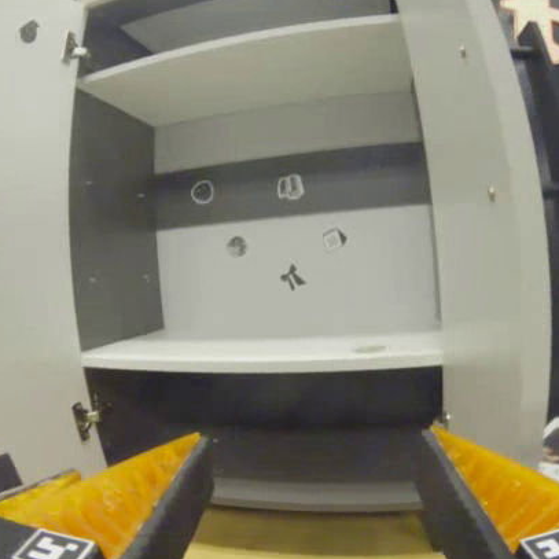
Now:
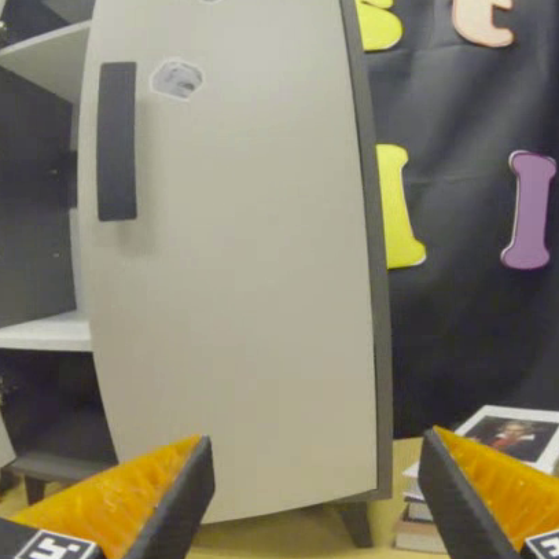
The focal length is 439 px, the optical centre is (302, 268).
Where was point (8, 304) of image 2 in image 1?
[104, 325]
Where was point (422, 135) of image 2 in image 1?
hidden
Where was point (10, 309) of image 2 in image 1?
[105, 330]
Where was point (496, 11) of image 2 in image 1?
[556, 27]
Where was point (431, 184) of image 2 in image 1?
hidden
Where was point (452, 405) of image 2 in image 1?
hidden
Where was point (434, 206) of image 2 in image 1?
hidden
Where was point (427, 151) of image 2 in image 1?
hidden
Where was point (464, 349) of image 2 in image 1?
hidden
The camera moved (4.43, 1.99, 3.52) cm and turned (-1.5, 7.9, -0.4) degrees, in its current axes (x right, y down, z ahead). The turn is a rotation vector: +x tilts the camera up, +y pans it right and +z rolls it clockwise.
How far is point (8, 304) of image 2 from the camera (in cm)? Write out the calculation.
Match in image 1: (104, 325)
Lens distortion: too large to triangulate
Estimated depth ~ 54.0 cm
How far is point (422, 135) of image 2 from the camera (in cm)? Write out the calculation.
Match in image 1: hidden, so can't triangulate
Estimated depth ~ 87.1 cm
